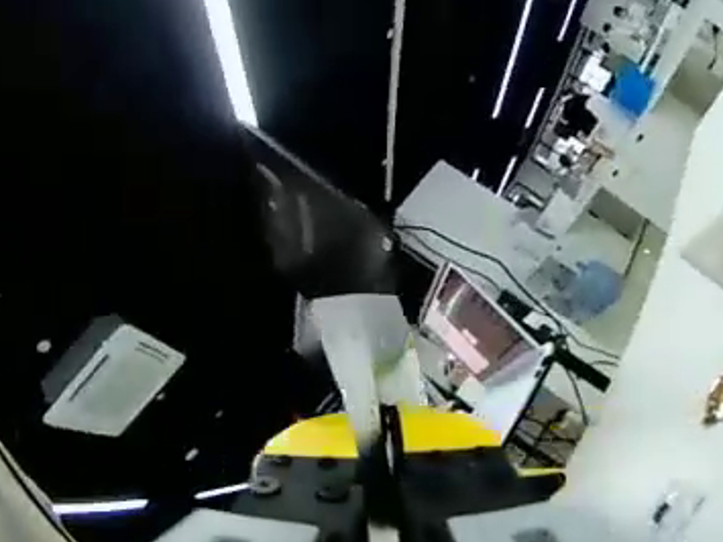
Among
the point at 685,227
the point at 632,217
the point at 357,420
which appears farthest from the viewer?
the point at 632,217

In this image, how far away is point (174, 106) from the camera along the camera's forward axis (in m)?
1.98

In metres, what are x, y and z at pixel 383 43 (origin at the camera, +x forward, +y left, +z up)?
(2.990, -0.162, 1.753)

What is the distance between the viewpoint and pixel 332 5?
2358 mm

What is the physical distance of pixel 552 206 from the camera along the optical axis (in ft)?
12.10

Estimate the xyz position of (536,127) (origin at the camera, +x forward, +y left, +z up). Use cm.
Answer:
(525.2, -238.6, 191.7)

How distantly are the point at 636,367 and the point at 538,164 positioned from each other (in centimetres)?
535.4

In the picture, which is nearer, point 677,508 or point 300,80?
point 677,508

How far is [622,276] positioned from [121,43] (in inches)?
153.95

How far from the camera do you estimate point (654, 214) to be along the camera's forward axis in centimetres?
255.3

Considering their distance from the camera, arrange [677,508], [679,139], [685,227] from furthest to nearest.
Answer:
[679,139], [685,227], [677,508]

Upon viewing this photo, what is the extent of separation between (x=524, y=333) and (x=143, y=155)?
2089mm

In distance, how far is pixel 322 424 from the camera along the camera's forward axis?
0.10 metres

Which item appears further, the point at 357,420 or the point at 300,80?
the point at 300,80

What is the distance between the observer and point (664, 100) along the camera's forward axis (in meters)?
2.10

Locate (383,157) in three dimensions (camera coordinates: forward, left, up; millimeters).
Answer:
(4195, -221, 1132)

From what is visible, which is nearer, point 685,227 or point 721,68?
point 685,227

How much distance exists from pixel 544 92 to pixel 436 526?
607.5cm

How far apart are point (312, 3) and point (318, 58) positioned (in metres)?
0.43

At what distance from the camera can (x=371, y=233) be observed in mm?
641

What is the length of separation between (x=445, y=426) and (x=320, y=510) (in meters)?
0.04

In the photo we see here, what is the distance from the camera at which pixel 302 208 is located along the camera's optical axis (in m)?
0.77

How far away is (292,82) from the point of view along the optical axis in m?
2.62
